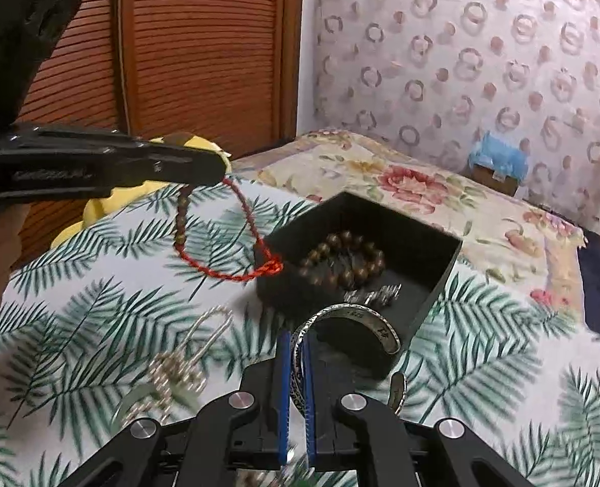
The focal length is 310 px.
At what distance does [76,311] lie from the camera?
23.8 cm

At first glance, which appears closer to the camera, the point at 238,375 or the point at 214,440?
the point at 214,440

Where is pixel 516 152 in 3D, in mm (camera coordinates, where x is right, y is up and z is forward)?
(1324, 581, 1532)

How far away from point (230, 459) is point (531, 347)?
0.915 feet

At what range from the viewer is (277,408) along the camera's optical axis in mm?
75

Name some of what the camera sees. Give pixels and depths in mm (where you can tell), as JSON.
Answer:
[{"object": "silver cuff", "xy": [349, 321]}, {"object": "red cord bracelet", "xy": [237, 245]}, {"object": "black box", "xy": [446, 270]}, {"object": "wooden beads", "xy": [344, 257], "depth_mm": 307}, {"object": "worktop", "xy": [527, 402], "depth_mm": 174}]

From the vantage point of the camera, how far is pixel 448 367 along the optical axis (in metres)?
0.209

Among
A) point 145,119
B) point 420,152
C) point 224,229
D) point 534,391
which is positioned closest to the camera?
point 534,391

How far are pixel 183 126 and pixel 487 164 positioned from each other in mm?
1638

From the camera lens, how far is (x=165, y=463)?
0.058m

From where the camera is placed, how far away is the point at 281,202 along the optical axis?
0.396m

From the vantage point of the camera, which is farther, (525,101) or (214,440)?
(525,101)

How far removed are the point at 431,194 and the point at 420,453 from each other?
3.722ft

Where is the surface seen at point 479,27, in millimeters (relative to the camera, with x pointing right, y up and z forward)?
(1066, 1314, 1315)

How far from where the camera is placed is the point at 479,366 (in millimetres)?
207

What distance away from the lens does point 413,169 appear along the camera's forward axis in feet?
4.065

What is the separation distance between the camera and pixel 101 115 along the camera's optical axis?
72.1 centimetres

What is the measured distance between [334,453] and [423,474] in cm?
2.5
